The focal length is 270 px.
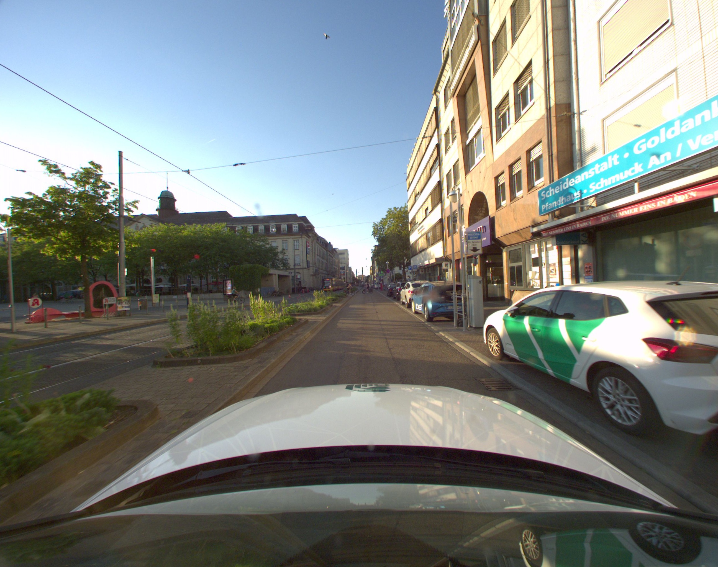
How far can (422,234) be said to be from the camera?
3161 cm

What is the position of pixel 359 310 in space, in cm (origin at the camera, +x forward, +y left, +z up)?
(1574, 27, -165)

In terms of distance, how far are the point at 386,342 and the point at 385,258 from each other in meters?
47.9

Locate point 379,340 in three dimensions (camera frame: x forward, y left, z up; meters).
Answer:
(7.34, -0.42, -1.58)

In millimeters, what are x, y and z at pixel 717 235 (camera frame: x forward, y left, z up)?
(8642, -11383, 1468)

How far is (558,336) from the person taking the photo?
11.4ft

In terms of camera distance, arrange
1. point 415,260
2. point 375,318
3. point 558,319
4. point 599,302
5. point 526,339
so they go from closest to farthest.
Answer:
point 599,302, point 558,319, point 526,339, point 375,318, point 415,260

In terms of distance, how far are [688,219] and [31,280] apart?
7086 cm

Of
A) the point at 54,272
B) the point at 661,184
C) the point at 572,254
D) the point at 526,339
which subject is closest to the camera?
the point at 526,339

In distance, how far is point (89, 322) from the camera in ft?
48.6

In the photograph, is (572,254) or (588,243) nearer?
(588,243)

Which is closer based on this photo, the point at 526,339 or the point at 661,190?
the point at 526,339

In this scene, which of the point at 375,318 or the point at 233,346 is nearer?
the point at 233,346

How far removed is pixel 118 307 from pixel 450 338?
2048cm

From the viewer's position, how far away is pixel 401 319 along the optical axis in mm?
11441

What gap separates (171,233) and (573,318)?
55983 mm

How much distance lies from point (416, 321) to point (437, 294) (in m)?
1.46

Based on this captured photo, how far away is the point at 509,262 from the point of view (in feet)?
45.3

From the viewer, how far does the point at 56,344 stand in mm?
8739

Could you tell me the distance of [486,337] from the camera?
555 cm

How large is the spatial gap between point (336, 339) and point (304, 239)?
75599 millimetres

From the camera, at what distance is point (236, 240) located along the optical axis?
47.3 metres

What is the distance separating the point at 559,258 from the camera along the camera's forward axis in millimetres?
10111
